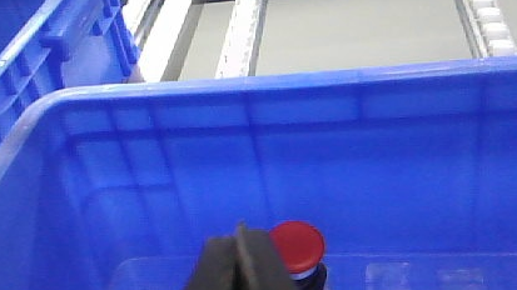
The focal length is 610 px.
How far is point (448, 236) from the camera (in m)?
0.435
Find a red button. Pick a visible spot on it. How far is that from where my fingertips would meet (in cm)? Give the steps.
Where the fingertips would meet: at (241, 280), depth ~ 11.7 cm
Red button: at (297, 239), depth ~ 38.5 cm
Ahead = object depth - fingertip depth = 38.5 - 11.7 = 26.8 cm
Right of the fingertips ~ 4.2 cm
Down from the fingertips ~ 4.8 cm
Total distance = sqrt(ahead**2 + right**2 + down**2) = sqrt(26.8**2 + 4.2**2 + 4.8**2) = 27.5 cm
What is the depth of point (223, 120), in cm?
39.8
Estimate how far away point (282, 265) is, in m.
0.097
